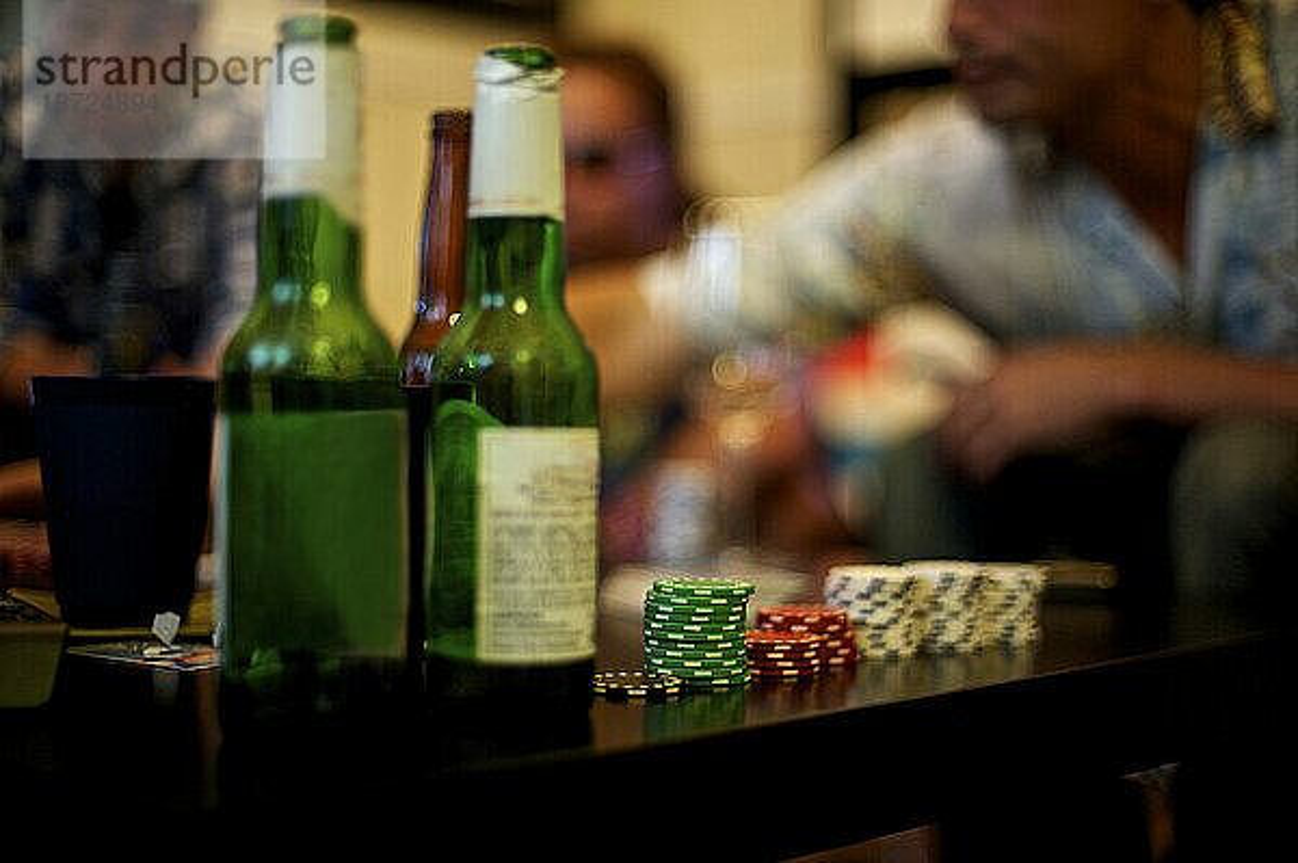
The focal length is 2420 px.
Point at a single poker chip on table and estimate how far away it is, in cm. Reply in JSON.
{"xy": [637, 686], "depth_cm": 95.2}
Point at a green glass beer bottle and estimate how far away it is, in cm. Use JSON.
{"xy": [314, 418], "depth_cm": 86.2}
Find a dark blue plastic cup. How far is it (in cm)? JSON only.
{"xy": [124, 492], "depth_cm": 102.0}
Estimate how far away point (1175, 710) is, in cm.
112.4
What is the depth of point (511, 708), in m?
0.885
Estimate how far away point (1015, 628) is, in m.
1.123
